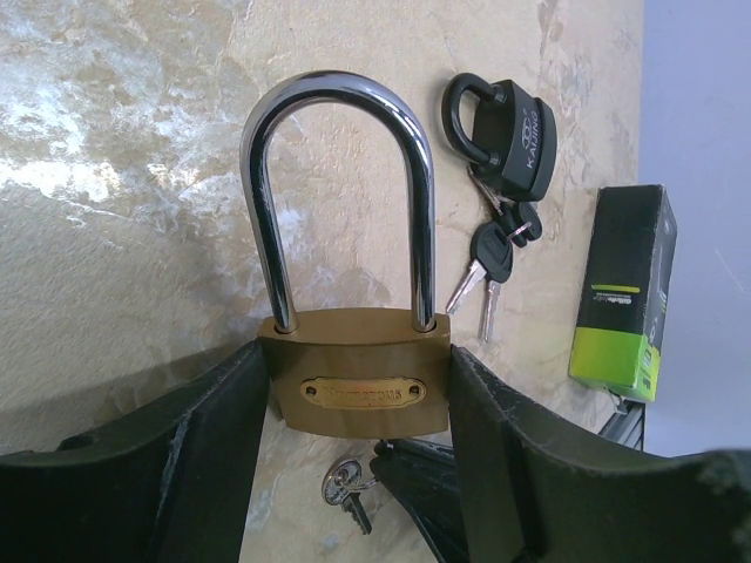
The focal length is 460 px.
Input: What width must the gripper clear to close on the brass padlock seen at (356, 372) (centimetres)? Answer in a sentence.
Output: The true width of the brass padlock seen at (356, 372) is 4.6 centimetres.
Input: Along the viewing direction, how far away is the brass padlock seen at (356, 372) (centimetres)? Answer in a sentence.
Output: The distance from the camera to the brass padlock seen at (356, 372) is 13.5 centimetres.
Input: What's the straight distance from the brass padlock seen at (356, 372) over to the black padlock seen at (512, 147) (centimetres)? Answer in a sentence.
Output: The brass padlock seen at (356, 372) and the black padlock seen at (512, 147) sit about 15.8 centimetres from each other.
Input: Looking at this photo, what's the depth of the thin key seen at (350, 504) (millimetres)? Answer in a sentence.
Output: The camera is separated from the thin key seen at (350, 504) by 194 millimetres.
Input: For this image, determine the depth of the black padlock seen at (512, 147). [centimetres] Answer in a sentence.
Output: The camera sees the black padlock seen at (512, 147) at a depth of 23.5 centimetres.
